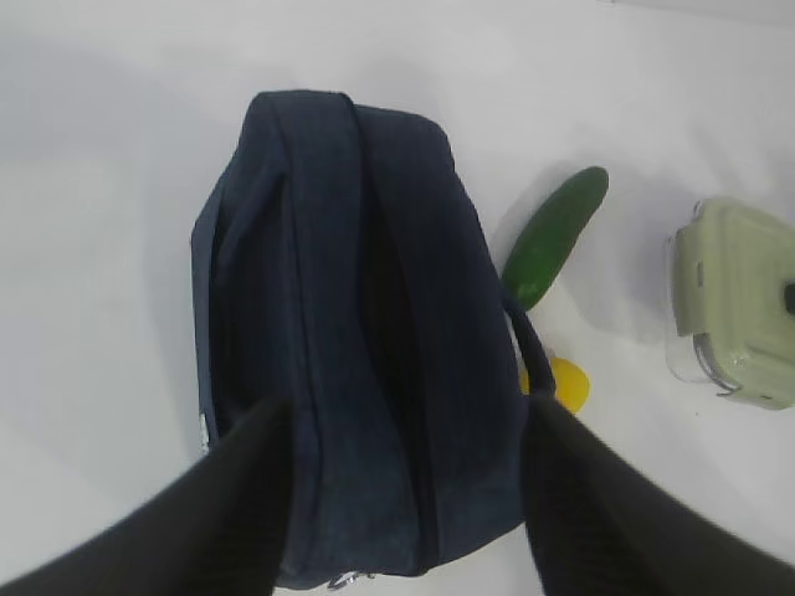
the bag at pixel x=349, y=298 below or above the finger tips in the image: Above.
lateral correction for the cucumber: Right by 0.115 m.
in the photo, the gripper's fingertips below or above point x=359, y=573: Above.
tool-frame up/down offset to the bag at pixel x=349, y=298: Down by 0.022 m.
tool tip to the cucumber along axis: 0.362 m.
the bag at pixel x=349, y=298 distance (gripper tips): 0.127 m.
